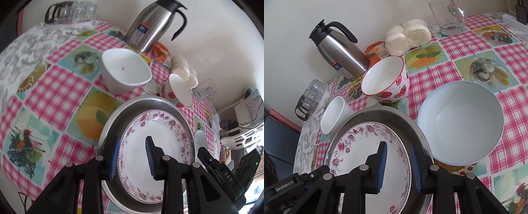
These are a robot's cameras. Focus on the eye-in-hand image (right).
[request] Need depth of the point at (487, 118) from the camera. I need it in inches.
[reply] 5
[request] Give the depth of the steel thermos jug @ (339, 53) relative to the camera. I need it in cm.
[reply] 37
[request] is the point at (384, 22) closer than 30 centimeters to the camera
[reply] no
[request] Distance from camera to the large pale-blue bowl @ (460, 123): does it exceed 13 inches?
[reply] no
